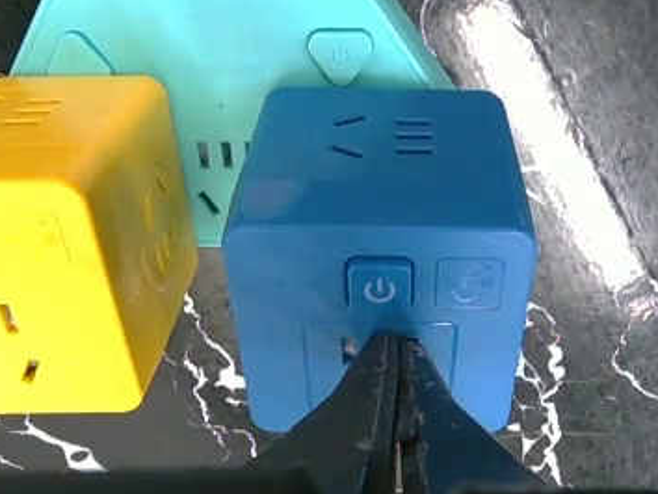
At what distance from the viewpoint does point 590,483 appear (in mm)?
263

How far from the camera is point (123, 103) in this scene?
16.8 centimetres

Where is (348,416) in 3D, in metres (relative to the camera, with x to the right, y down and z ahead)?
(0.003, 0.023, 0.100)

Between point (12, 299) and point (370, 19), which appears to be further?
point (370, 19)

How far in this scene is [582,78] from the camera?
0.711 feet

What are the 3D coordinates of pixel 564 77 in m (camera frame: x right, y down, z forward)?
(0.072, -0.052, 0.217)

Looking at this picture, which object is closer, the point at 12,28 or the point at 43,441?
the point at 12,28

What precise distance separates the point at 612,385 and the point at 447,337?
0.452 ft

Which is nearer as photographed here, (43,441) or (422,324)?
(422,324)

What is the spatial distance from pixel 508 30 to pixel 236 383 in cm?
14.9

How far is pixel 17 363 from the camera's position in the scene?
6.42 inches

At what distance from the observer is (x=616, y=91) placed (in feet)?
0.712

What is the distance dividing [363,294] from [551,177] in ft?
0.378

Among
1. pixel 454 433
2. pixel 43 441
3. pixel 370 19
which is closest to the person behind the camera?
pixel 454 433

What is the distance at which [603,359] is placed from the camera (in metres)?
0.246

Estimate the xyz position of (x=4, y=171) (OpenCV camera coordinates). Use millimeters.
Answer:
(-59, -14, 141)

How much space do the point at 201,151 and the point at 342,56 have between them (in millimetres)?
46

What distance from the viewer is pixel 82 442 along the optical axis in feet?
0.893

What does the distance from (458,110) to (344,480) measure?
10.4cm

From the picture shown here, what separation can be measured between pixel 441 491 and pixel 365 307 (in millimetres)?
68

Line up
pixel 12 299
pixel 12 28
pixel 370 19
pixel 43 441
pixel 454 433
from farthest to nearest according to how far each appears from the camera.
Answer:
pixel 43 441
pixel 12 28
pixel 370 19
pixel 12 299
pixel 454 433

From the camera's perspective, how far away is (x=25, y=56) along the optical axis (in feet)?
0.619

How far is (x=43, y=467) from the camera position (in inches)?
10.89
